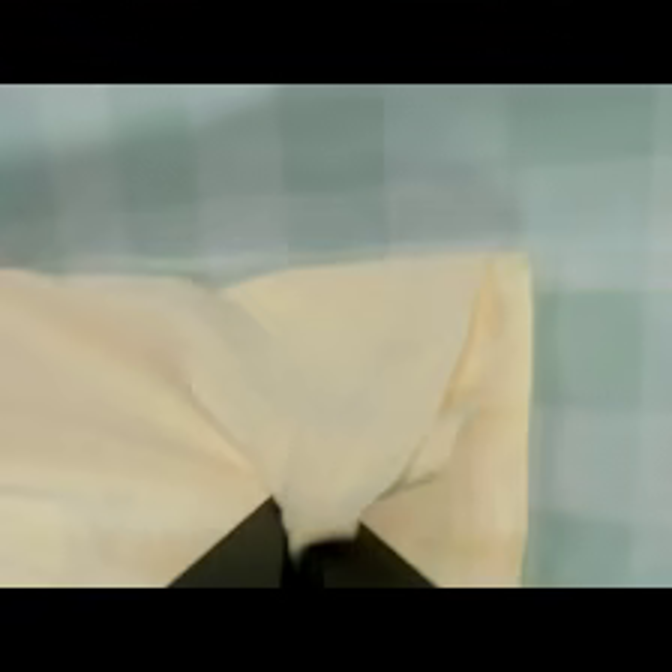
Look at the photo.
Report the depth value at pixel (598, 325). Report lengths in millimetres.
approx. 219 mm
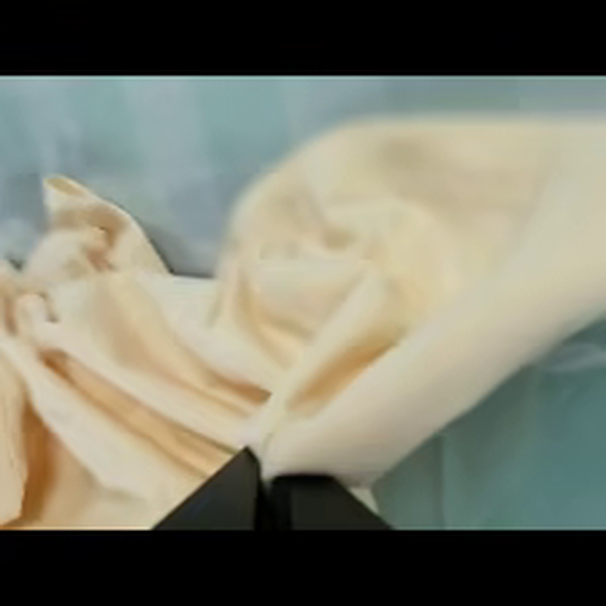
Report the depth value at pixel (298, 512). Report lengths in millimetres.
approx. 142 mm
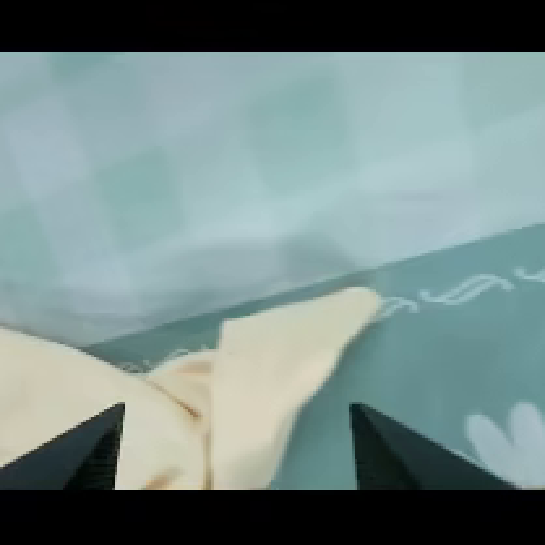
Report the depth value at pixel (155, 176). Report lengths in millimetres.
approx. 280 mm
